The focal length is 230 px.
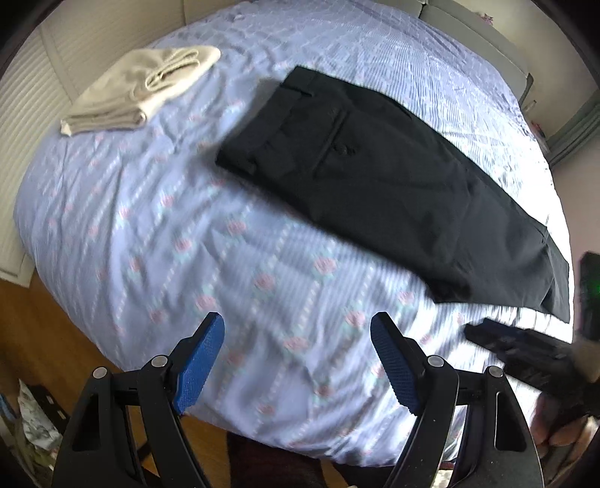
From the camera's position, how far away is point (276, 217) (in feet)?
0.832

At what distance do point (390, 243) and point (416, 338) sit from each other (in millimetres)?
117

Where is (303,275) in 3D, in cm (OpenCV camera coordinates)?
(0.6, 2.2, 24.1)

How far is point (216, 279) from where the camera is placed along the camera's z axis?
23.2cm

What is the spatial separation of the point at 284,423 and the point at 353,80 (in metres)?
0.550

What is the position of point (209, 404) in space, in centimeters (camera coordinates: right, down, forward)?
(-9.7, 16.4, 20.1)

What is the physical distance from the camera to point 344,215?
0.807 ft

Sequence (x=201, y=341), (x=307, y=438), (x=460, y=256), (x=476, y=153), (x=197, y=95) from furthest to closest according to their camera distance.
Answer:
(x=476, y=153), (x=197, y=95), (x=460, y=256), (x=307, y=438), (x=201, y=341)

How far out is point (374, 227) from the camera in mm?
247

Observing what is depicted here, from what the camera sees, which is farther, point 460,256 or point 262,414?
point 460,256

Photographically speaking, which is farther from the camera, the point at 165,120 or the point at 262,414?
the point at 165,120

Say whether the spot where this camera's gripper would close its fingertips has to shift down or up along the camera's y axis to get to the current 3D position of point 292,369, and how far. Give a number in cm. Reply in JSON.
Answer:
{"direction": "down", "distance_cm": 8.2}

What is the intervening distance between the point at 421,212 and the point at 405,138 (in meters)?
0.131

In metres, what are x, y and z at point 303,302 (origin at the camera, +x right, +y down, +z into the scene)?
(0.006, 0.049, 0.234)

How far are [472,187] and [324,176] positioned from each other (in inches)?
10.68

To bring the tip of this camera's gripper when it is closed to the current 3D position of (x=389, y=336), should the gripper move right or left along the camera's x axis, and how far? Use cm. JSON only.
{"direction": "right", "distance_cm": 3.9}

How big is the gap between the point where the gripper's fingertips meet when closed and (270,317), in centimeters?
10.5

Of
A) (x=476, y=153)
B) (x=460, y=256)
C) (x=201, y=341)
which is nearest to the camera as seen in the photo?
(x=201, y=341)

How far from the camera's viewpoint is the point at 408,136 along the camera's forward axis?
298 millimetres

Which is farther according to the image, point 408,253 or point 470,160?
point 470,160

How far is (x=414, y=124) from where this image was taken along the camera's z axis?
1.002 feet

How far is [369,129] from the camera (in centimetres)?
28.7

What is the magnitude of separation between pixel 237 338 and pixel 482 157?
1.842 feet

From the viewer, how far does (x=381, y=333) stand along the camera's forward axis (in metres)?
0.099

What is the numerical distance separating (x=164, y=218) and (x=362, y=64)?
514 mm

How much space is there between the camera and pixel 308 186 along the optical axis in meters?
0.243

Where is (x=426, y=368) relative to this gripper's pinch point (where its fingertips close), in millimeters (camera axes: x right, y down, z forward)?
(46, 6, -65)
